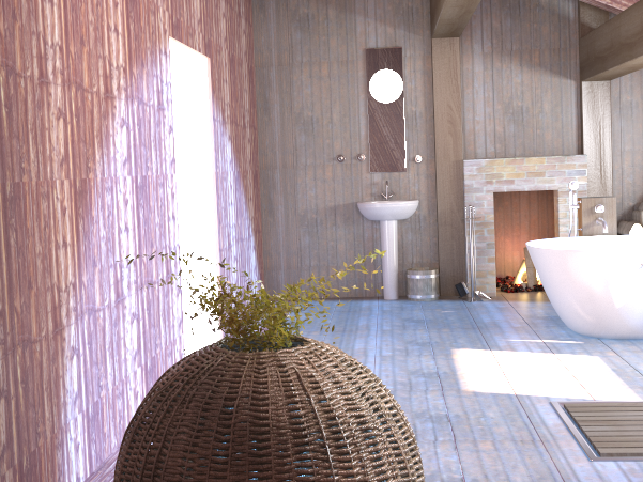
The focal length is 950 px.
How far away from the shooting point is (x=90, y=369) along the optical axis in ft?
13.7

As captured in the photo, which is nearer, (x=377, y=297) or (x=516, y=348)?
(x=516, y=348)

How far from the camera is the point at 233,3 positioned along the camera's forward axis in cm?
816

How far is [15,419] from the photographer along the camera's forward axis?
10.9 ft

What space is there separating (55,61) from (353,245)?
572 cm

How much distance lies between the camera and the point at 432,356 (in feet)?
21.0

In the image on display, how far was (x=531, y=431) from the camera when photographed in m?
4.58

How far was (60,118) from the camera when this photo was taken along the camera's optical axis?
3.87 metres

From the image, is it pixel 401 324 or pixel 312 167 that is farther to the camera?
pixel 312 167

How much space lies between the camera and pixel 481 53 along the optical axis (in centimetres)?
909

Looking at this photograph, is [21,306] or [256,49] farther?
[256,49]

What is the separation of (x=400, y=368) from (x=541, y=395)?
1071mm

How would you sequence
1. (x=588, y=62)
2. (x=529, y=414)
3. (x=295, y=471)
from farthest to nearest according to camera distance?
(x=588, y=62) → (x=529, y=414) → (x=295, y=471)

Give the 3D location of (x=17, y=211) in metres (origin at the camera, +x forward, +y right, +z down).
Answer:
(3.40, -1.11, -0.11)

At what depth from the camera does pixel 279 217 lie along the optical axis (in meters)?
9.35

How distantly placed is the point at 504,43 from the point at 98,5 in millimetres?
5463

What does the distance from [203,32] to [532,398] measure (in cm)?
351

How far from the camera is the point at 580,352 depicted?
637 cm

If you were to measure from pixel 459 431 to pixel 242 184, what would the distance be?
13.7 ft

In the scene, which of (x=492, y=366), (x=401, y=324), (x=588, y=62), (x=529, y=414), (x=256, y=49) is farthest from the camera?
(x=256, y=49)

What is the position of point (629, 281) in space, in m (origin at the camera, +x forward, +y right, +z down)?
(6.52, 2.07, 0.27)

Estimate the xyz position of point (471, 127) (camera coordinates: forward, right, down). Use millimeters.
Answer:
(9153, 1430, -1087)

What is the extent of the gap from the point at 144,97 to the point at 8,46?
185cm
